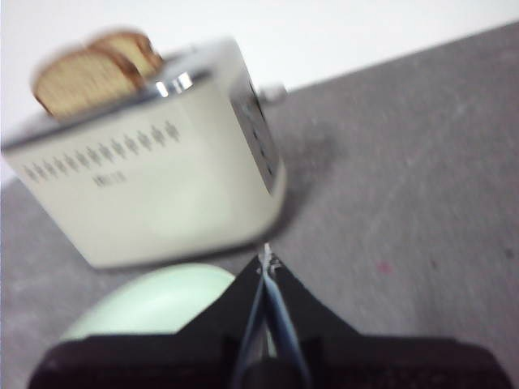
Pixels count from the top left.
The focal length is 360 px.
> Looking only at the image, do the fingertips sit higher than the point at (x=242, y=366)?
Yes
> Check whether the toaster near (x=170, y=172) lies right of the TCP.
No
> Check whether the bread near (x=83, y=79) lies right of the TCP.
No
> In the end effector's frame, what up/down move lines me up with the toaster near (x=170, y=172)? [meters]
Down 0.028 meters
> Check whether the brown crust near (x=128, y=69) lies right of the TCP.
No
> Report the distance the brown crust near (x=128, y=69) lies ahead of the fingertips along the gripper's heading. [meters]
0.204 meters
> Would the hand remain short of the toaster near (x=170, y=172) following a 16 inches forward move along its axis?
No
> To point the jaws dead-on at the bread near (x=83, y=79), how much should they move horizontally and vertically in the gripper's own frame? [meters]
Left 0.150 meters / up 0.051 meters
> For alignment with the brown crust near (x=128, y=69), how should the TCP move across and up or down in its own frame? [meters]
Left 0.112 meters / up 0.058 meters
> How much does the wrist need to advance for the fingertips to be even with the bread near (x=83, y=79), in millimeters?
203 millimeters
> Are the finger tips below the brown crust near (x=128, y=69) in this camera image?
Yes
